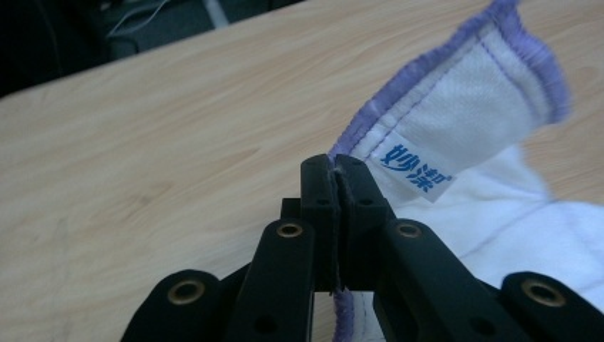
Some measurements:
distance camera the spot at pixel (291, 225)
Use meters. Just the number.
0.076
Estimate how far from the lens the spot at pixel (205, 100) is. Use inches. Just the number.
11.6
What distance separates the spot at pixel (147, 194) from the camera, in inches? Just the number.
9.4
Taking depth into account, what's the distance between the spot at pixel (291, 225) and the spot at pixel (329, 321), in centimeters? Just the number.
12.3
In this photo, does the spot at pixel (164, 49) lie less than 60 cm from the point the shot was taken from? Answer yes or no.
Yes.
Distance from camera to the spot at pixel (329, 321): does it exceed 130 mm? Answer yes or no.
Yes.
